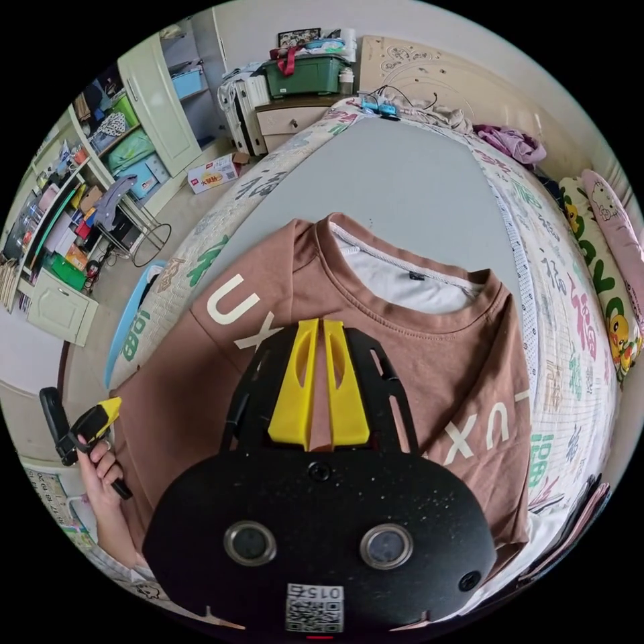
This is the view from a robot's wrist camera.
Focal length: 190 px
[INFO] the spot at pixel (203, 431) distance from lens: 17.5 centimetres
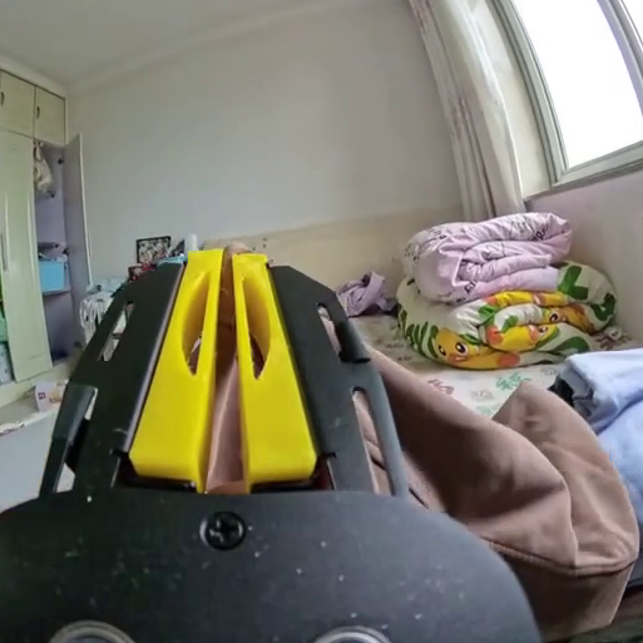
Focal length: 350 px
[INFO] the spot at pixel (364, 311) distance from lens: 258.2 centimetres
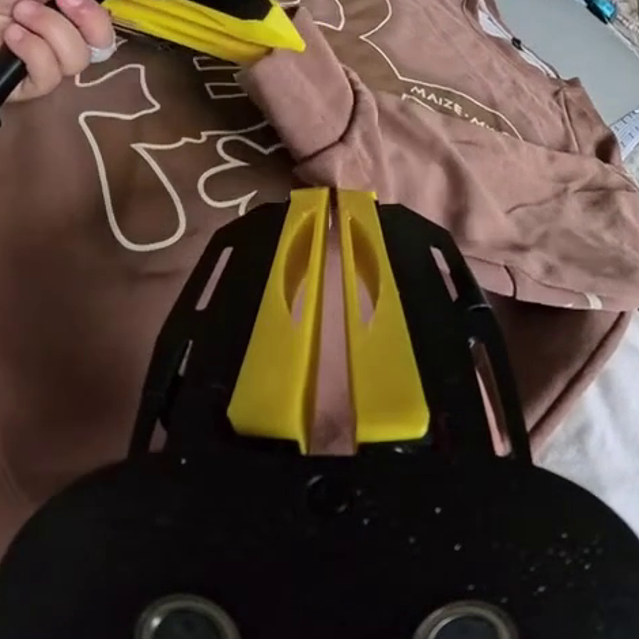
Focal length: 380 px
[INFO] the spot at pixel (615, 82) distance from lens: 61.4 centimetres
